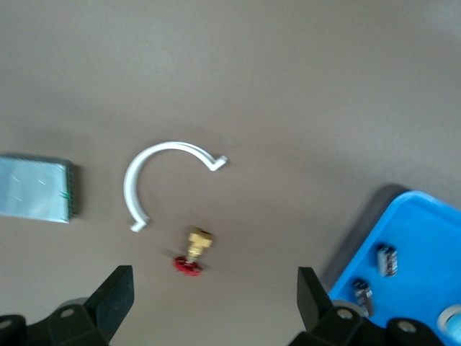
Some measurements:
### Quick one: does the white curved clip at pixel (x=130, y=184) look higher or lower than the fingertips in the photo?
higher

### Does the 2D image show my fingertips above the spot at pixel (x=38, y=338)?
yes

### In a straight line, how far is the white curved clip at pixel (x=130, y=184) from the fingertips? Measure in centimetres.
33.1 cm

